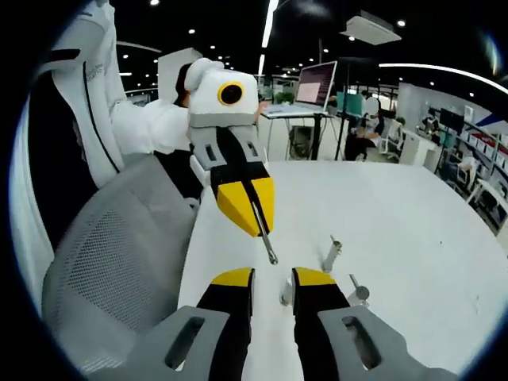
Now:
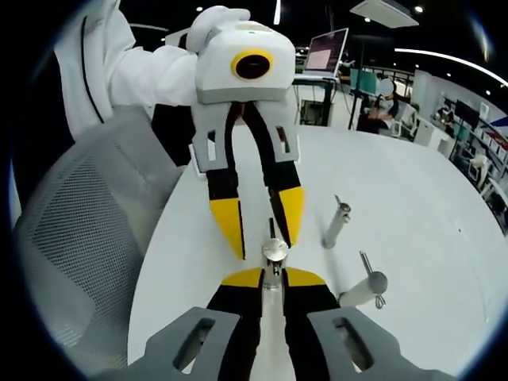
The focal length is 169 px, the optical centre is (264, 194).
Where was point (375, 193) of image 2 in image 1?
[361, 222]
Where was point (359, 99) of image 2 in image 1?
[346, 122]
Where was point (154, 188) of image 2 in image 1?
[174, 229]
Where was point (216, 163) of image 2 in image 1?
moved
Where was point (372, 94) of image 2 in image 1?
[358, 115]
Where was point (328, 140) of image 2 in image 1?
[317, 174]
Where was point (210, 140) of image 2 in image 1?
moved
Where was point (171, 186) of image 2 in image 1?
[188, 225]
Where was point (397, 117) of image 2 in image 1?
[383, 134]
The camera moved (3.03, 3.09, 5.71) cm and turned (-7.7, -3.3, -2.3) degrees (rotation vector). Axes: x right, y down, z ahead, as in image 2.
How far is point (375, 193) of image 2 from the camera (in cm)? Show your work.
In image 1: (361, 222)
Lens distortion: too large to triangulate
Estimated depth ≈ 26.1 cm
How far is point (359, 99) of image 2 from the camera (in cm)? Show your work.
In image 1: (346, 122)
Lens distortion: too large to triangulate
Estimated depth ≈ 154.5 cm
